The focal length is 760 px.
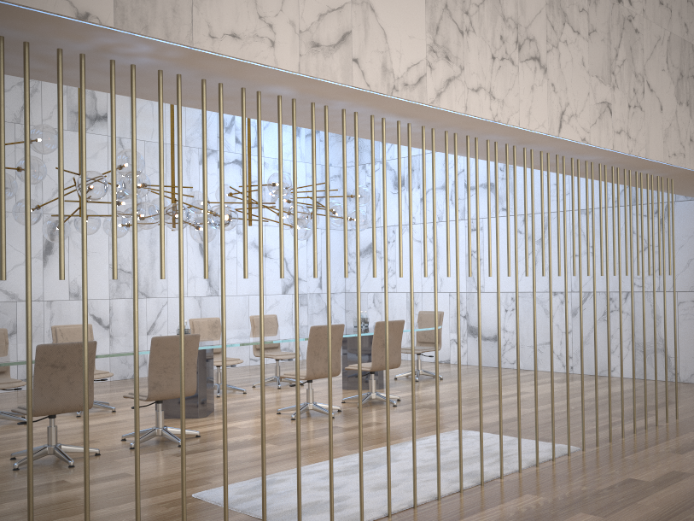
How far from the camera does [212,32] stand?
137 inches

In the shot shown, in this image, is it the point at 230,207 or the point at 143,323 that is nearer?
the point at 230,207

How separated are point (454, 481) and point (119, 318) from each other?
25.4 ft

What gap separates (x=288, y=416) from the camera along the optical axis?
27.0ft

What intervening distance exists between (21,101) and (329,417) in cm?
854

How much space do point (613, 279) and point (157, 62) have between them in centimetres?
891

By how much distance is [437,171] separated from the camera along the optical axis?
1345cm

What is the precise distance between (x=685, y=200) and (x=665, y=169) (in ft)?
10.9

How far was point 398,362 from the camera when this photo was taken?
8960 mm

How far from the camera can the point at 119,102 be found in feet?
38.9

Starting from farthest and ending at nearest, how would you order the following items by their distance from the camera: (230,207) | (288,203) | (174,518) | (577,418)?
(288,203) → (230,207) → (577,418) → (174,518)

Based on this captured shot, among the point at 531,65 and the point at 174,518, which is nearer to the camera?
the point at 174,518

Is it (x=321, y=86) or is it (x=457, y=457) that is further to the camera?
(x=457, y=457)

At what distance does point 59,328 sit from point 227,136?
542 centimetres

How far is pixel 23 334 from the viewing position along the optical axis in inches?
423

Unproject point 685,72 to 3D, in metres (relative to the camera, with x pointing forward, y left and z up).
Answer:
(7.31, -3.29, 1.83)

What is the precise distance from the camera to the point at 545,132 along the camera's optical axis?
547 centimetres

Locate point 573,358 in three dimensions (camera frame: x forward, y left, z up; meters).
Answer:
(11.49, -3.47, -1.50)

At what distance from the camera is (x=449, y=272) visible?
5074 mm

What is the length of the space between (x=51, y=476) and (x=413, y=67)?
4057mm

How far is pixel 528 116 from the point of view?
5.32 m

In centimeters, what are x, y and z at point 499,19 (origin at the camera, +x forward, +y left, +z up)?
(511, -103, 163)

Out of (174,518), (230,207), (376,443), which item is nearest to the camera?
(174,518)
